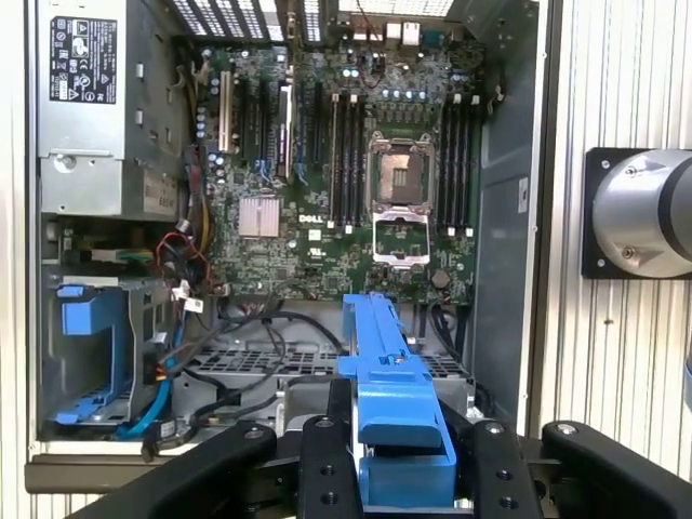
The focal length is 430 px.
What's the camera's distance to pixel x=130, y=44? I need it in cm. -> 34
How far back from the lens is the blue bracket at x=117, y=344? I need it in cm. -> 40
How far into the scene is pixel x=129, y=81, counting from the camera? I need it in cm. -> 34
